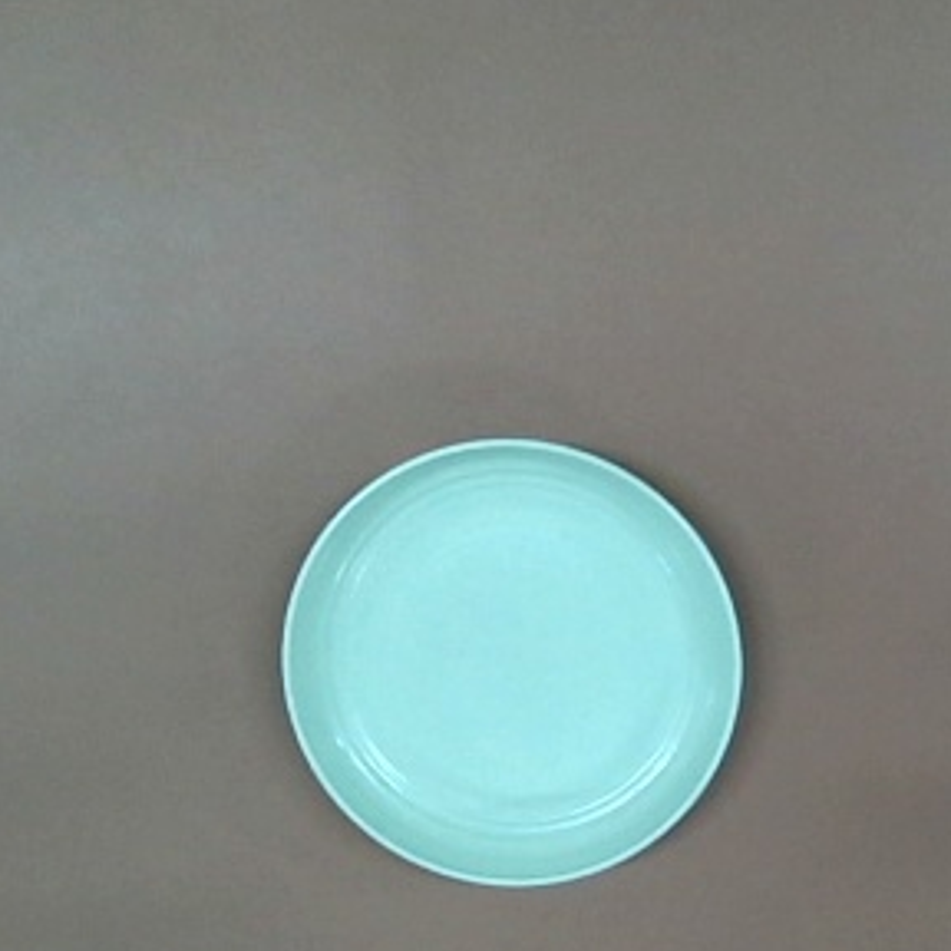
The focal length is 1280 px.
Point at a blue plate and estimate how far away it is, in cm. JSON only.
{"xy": [510, 655], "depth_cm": 57.5}
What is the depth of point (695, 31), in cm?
52.7
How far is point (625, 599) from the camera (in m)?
0.569
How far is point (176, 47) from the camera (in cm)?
53.0
